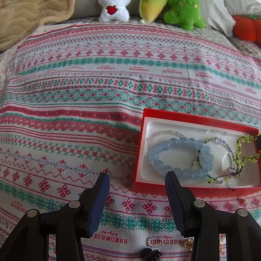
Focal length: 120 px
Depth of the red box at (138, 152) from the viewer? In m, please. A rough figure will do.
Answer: I'd estimate 0.15 meters.
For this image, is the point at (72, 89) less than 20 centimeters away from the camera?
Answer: No.
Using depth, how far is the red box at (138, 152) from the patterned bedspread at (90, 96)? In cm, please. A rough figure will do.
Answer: 15 centimeters
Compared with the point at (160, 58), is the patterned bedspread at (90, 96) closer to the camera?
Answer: Yes.
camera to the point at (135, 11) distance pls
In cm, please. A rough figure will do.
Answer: 43 centimeters, roughly.
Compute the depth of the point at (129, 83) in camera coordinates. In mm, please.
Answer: It's 260 millimeters away.
